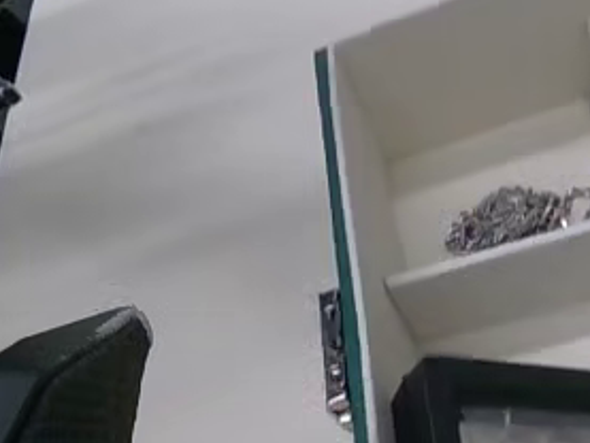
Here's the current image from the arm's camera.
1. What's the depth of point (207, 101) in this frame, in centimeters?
37.6cm.
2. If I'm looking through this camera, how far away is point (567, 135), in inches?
10.8in.
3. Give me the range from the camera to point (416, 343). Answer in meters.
0.239m.
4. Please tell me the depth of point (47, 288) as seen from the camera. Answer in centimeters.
34.5cm.
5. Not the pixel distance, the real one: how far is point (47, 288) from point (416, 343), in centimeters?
17.1cm.
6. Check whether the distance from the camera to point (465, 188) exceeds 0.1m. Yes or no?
Yes.
